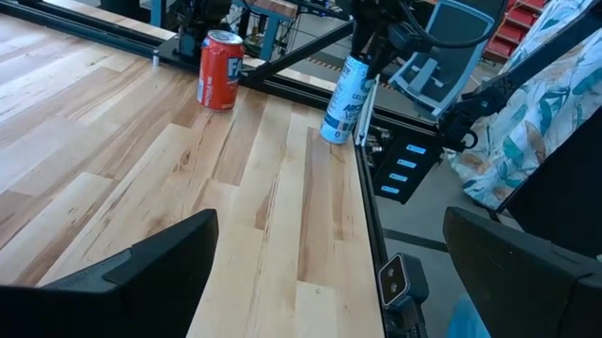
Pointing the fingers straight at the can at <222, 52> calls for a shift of 0.137 m to the left and 0.069 m up.
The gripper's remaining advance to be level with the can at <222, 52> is 0.410 m.
